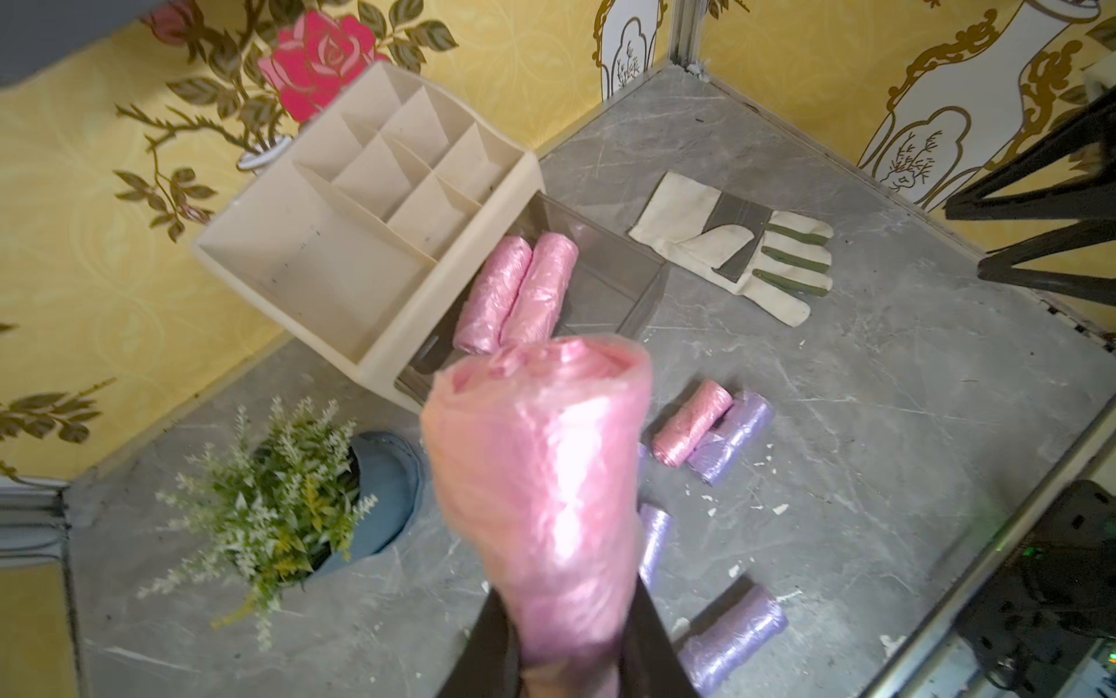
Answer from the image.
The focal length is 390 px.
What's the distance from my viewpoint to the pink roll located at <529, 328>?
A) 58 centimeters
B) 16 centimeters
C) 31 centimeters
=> C
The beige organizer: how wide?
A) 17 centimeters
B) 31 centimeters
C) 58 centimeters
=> A
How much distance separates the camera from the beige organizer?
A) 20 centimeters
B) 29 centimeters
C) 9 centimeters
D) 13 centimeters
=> B
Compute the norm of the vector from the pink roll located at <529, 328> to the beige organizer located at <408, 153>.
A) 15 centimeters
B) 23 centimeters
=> A
